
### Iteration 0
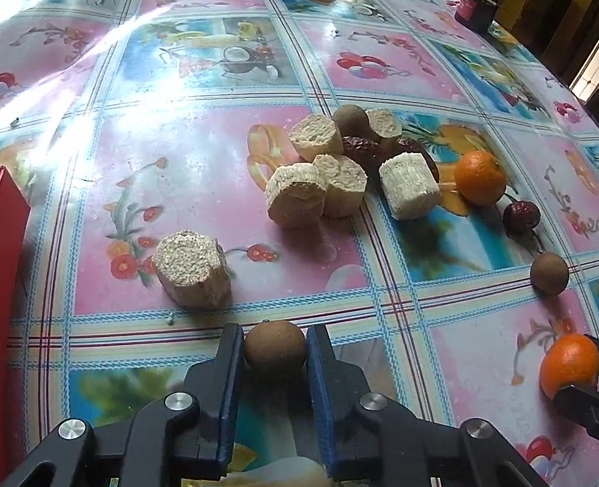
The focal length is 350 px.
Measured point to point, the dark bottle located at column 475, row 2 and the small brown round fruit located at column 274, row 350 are 0.533 m apart.
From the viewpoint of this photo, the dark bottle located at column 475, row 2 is 0.373 m away.
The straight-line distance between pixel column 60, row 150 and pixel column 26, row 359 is 0.118 m.

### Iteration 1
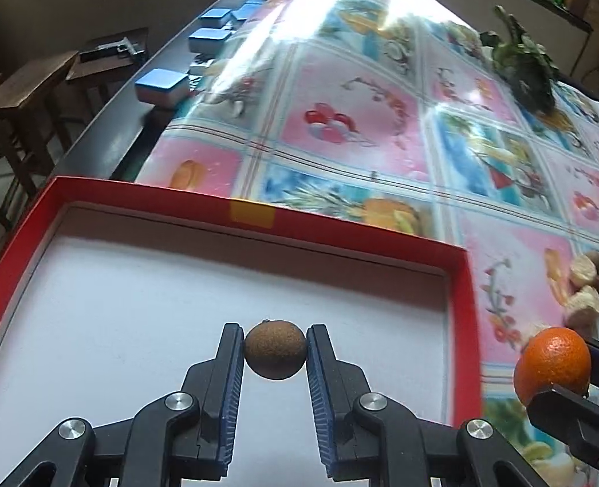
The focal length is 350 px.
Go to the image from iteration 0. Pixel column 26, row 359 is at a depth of 0.105 m.
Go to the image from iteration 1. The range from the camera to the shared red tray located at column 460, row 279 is 0.192 m.
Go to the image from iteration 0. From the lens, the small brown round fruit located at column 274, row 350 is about 0.110 m away.
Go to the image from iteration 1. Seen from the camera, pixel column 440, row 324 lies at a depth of 0.194 m.
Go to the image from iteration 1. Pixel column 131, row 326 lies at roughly 0.167 m from the camera.
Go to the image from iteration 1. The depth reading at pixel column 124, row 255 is 0.191 m.
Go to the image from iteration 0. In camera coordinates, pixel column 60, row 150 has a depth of 0.162 m.
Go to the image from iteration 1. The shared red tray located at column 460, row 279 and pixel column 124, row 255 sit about 0.199 m from each other.
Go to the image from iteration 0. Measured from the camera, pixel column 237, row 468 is 0.104 m away.
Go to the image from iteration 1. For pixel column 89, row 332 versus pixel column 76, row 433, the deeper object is pixel column 89, row 332.
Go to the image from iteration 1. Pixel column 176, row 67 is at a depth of 0.319 m.
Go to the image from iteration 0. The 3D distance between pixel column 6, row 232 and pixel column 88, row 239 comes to 0.040 m.
